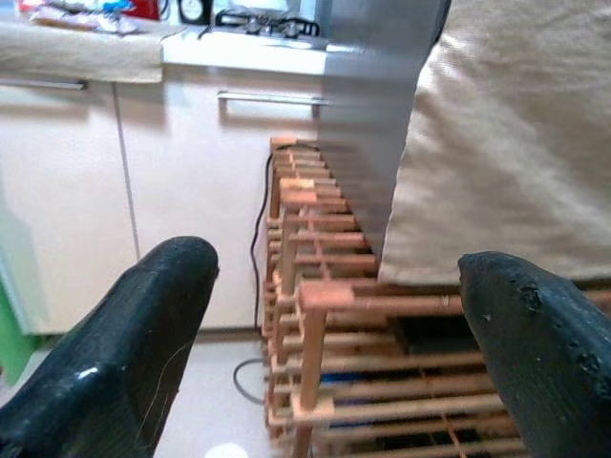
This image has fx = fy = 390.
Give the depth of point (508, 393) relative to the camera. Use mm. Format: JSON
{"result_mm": 79}
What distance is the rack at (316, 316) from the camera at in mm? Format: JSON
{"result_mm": 392}
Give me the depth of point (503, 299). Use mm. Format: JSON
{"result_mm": 80}
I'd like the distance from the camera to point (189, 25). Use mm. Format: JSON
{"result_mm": 985}
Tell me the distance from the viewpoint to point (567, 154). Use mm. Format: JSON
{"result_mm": 325}
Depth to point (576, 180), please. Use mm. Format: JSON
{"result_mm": 340}
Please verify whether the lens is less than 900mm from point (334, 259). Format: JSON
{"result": true}
